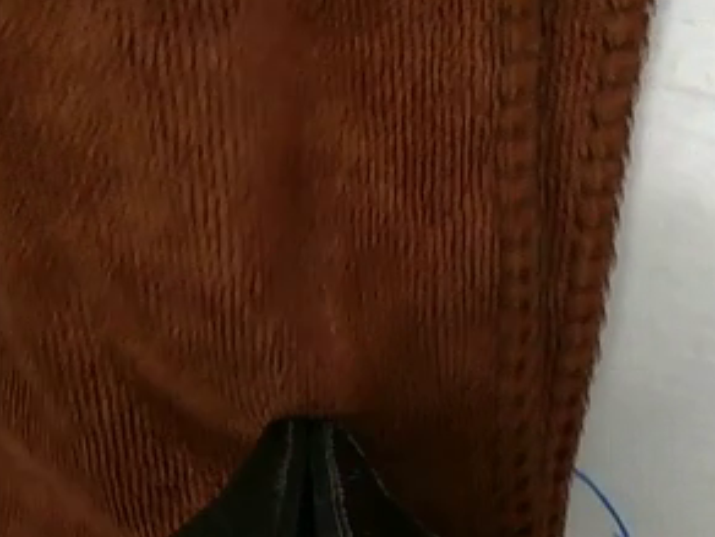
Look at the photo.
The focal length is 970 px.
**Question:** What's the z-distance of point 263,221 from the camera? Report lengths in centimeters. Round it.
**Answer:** 13

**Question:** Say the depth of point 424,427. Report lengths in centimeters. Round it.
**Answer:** 14

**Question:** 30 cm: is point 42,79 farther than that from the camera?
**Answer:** No.

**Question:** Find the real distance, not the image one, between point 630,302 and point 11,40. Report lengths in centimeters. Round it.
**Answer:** 9

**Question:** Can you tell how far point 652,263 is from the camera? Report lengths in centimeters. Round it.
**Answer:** 13

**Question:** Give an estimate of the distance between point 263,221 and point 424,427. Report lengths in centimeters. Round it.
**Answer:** 4

